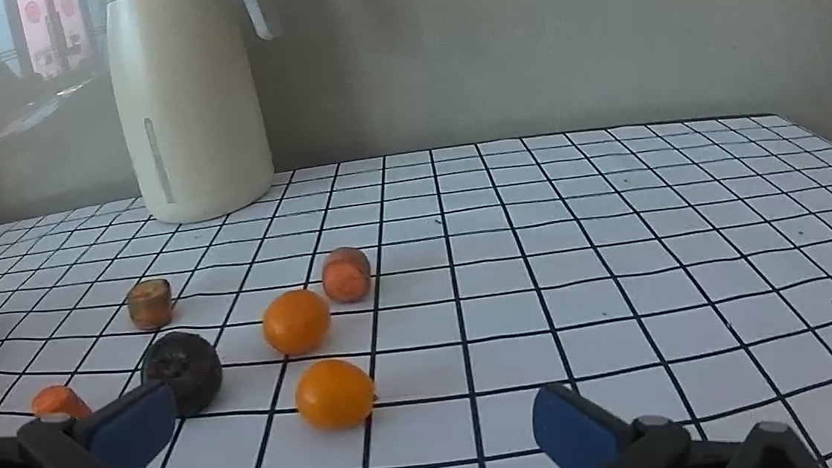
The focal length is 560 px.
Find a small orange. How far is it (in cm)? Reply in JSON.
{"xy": [333, 393], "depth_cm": 22.8}
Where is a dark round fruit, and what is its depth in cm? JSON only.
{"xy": [180, 360], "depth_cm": 26.0}
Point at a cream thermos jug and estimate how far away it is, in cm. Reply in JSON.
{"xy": [184, 90], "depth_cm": 44.1}
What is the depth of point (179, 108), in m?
0.445
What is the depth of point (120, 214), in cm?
55.9
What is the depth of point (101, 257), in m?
0.463
